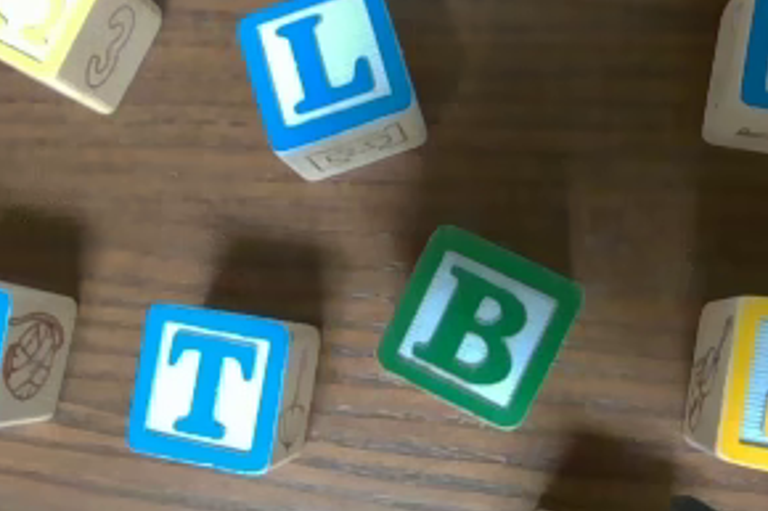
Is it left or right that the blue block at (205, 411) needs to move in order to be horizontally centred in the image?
right
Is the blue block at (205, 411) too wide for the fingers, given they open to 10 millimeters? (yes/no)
yes
